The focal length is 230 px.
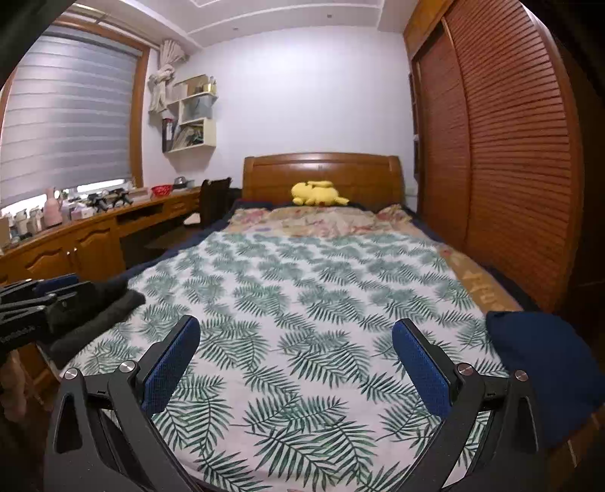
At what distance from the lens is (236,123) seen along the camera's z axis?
2.023 metres

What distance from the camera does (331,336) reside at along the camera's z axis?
1.589 ft

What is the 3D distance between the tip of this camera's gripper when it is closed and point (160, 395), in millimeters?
85

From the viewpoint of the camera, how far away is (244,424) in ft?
0.871

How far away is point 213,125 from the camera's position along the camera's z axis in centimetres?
200.0

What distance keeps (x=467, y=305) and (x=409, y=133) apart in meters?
1.914

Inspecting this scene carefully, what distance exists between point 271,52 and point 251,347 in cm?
257.3

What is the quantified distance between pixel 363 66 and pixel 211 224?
2.025 meters

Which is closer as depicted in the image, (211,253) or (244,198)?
(211,253)

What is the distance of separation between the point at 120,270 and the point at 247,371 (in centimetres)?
129.7

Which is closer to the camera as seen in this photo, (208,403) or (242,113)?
(208,403)

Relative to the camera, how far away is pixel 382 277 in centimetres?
73.4

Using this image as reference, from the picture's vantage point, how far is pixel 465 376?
0.197 ft

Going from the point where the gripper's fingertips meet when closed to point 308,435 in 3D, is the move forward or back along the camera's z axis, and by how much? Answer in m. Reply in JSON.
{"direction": "forward", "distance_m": 0.117}

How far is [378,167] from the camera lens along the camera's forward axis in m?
1.899

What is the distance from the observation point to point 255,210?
1832 millimetres

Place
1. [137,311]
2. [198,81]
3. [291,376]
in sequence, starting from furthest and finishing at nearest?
[198,81]
[137,311]
[291,376]

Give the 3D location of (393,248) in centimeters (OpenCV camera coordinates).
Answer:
(41.5, -1.0, 94.2)

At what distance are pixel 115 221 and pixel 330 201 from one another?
1580mm

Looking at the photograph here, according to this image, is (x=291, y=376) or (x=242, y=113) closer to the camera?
(x=291, y=376)

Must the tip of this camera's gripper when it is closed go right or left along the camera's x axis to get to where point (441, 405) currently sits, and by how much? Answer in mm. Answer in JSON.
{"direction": "right", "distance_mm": 53}

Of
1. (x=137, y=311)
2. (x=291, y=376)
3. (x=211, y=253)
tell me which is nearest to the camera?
(x=291, y=376)

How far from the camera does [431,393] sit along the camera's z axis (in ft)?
0.223

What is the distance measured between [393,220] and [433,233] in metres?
0.391

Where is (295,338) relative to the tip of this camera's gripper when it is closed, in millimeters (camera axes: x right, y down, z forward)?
(-4, 155, 355)

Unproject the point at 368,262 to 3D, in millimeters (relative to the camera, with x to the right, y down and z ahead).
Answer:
(273, 45, 857)

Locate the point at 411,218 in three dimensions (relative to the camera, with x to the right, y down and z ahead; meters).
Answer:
(0.830, -0.232, 1.526)
